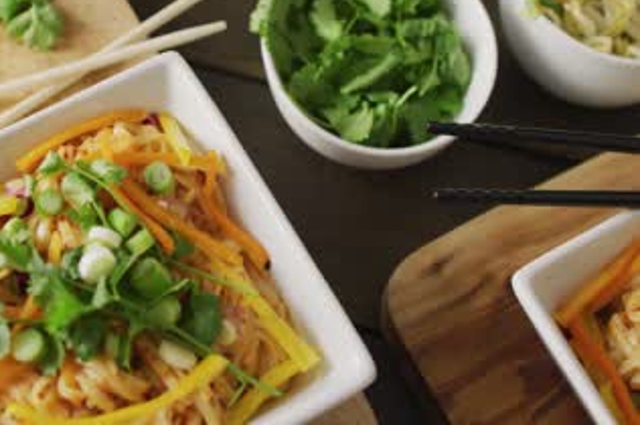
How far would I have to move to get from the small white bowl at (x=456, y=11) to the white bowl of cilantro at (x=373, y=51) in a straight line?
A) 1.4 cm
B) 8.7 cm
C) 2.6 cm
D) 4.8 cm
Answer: D) 4.8 cm
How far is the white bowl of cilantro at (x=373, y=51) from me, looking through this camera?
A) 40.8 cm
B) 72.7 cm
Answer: B) 72.7 cm
